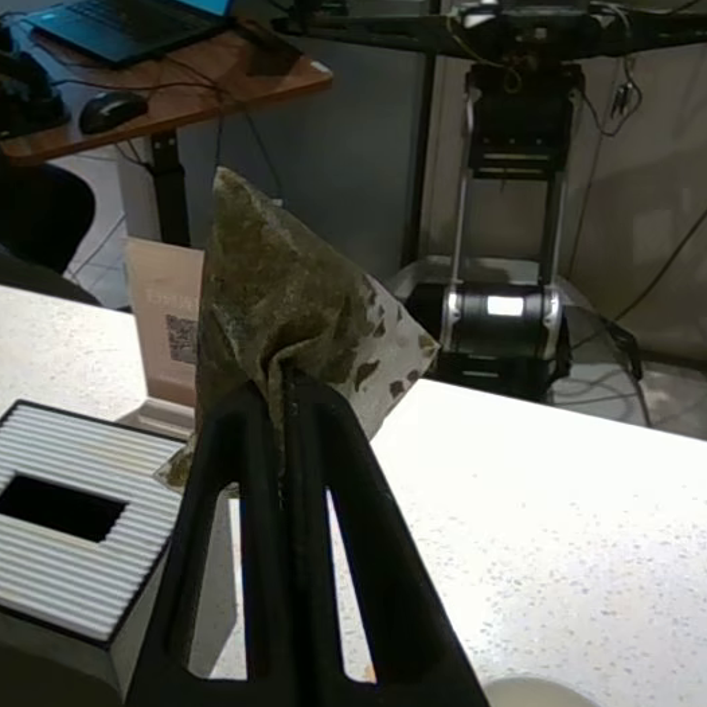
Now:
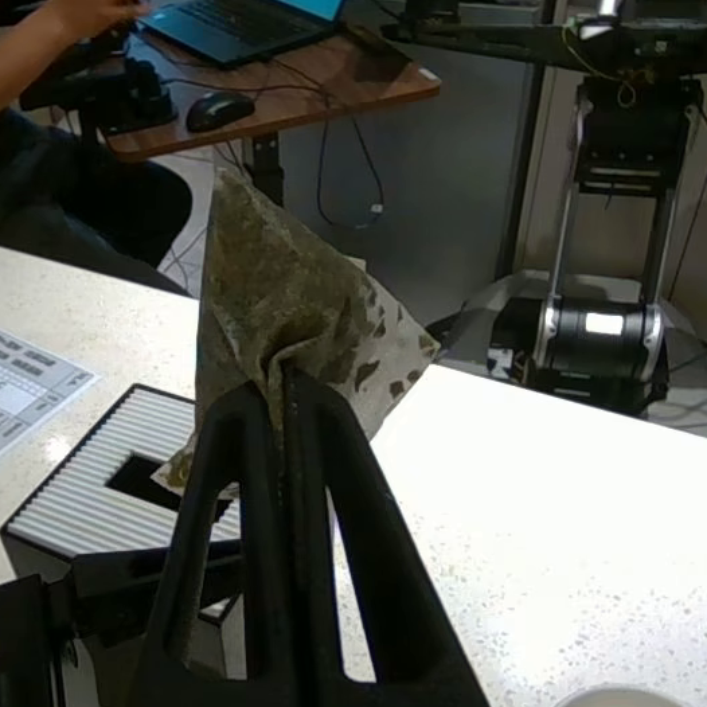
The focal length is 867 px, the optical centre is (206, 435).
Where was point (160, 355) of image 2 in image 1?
[56, 365]
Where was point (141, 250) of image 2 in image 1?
[44, 256]
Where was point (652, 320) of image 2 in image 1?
[550, 300]
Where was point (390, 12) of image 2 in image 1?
[279, 6]
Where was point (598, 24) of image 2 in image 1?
[481, 13]
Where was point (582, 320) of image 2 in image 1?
[484, 303]
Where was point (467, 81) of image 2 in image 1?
[357, 72]
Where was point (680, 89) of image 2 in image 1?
[562, 74]
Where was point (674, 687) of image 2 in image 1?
[575, 667]
